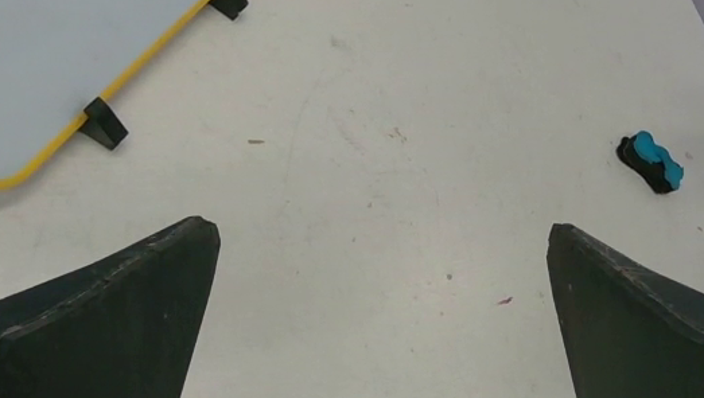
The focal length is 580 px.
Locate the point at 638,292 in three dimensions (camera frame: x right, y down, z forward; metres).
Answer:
(0.048, 0.016, 0.094)

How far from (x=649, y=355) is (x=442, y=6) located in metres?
0.547

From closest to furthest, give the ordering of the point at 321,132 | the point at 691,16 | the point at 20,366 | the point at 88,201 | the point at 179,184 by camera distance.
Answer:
the point at 20,366
the point at 88,201
the point at 179,184
the point at 321,132
the point at 691,16

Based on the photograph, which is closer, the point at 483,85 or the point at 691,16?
the point at 483,85

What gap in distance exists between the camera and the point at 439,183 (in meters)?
0.501

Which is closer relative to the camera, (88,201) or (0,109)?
(0,109)

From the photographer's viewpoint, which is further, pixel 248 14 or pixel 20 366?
pixel 248 14

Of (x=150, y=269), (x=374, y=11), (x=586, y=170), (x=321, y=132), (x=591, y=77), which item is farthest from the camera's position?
(x=591, y=77)

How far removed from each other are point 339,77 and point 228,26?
0.100 metres

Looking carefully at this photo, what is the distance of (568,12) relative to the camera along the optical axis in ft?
2.203

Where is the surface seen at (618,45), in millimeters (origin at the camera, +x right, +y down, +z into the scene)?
(334, -193, 693)

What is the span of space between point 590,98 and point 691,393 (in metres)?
0.615

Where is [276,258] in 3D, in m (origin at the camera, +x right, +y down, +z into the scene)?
(-0.052, 0.041, 0.418)

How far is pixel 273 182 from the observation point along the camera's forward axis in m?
0.439

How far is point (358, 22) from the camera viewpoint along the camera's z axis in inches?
20.90

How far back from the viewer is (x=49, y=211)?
0.372 metres

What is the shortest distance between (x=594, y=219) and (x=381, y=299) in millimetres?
256

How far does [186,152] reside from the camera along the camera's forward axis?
1.381 feet

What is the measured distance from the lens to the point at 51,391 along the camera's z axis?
0.087m

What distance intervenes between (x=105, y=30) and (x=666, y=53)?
0.681m

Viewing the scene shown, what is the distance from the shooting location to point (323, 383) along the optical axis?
40.1cm

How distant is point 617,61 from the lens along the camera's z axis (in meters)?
0.678

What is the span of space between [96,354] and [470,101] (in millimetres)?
493
